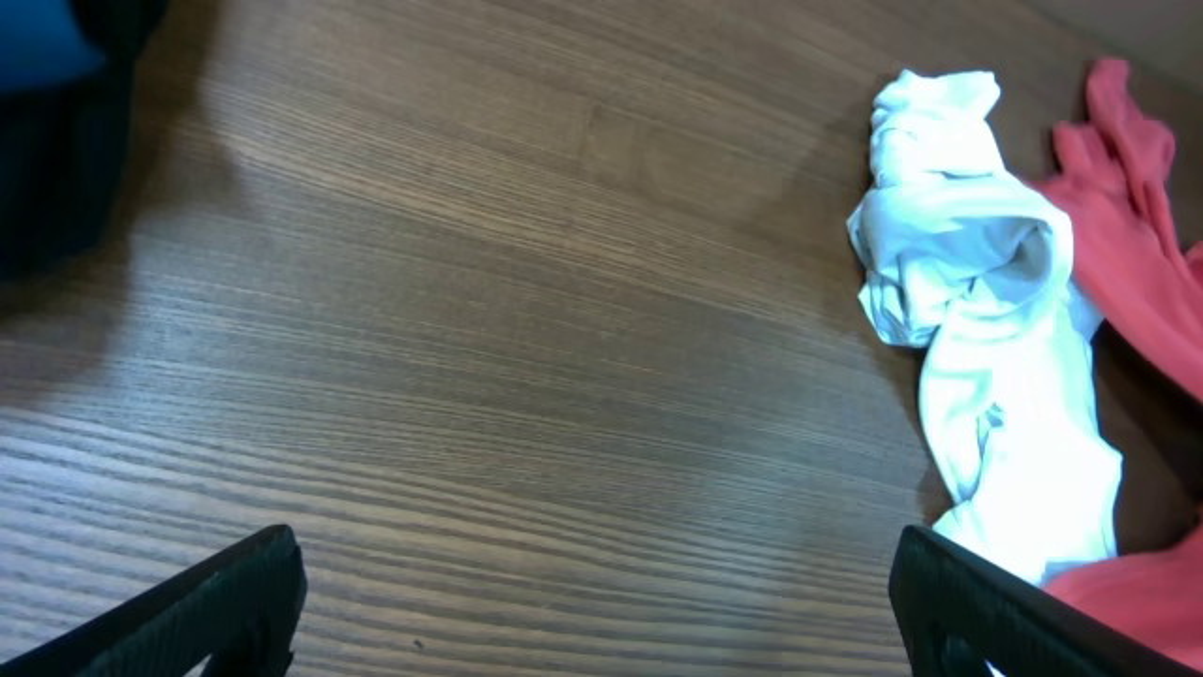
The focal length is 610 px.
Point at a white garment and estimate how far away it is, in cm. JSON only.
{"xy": [963, 241], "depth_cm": 36.6}
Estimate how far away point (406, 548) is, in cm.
25.8
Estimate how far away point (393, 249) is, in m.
0.288
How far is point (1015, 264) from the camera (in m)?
0.376
